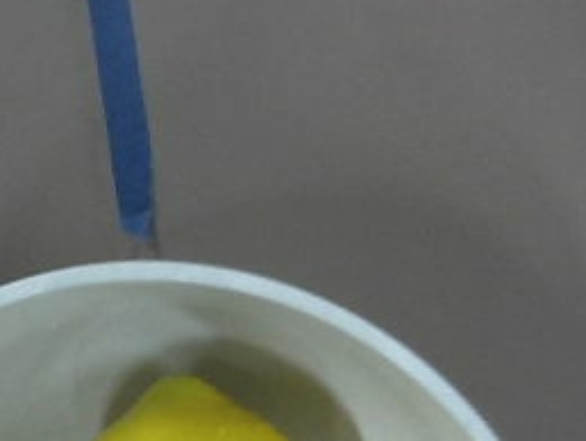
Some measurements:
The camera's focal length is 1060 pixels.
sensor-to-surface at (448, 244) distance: 24.9 centimeters
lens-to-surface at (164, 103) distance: 25.0 centimeters
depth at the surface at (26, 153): 25.0 centimeters
